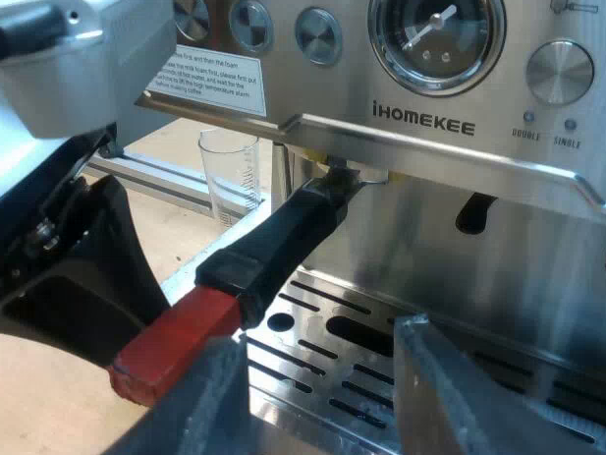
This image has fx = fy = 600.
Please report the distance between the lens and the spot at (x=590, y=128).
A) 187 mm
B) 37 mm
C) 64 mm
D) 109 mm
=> A
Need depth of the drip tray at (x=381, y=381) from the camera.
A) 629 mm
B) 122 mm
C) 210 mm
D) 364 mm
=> D
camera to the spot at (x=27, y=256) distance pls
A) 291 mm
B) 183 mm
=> B
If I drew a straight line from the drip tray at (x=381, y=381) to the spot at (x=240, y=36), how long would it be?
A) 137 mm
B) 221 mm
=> B
